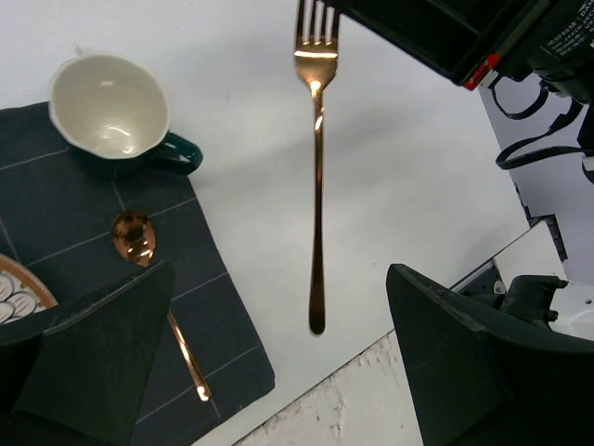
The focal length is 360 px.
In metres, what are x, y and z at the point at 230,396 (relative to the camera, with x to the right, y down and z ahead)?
(-0.066, 0.177, 0.383)

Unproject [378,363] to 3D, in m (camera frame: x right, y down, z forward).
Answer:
(0.113, 0.178, 0.478)

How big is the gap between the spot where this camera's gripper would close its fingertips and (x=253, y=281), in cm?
27.5

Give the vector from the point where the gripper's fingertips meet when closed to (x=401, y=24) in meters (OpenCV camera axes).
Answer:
(0.060, -0.119, 0.031)

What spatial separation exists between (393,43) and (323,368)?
0.370 m

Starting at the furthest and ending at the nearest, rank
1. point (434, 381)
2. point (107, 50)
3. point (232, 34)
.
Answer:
1. point (232, 34)
2. point (107, 50)
3. point (434, 381)

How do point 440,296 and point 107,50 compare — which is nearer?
point 440,296

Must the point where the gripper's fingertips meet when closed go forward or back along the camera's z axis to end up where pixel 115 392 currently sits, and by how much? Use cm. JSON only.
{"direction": "back", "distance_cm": 4.8}

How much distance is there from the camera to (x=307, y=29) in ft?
0.613

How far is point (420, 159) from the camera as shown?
57.5 centimetres

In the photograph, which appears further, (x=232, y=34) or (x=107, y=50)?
(x=232, y=34)

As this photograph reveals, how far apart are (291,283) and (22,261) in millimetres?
270

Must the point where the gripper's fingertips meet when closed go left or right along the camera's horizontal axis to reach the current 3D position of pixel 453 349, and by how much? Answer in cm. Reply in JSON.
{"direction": "right", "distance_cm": 4.5}

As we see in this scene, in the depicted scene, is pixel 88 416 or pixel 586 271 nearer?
pixel 88 416

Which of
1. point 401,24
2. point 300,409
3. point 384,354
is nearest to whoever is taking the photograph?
point 401,24

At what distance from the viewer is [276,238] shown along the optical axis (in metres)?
0.438

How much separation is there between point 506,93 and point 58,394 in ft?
2.652

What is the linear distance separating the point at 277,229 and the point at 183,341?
0.538 ft

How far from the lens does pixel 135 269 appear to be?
359 mm

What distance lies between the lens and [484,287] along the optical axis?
22.93 inches

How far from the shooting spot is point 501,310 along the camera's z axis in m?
0.473

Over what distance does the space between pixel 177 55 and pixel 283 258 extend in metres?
0.267

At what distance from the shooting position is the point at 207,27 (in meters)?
0.439

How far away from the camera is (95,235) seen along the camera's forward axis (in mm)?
348

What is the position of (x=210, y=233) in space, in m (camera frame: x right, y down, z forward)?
(-0.091, 0.005, 0.400)

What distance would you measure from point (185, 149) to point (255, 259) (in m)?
0.162

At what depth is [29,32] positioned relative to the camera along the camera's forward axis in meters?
0.351
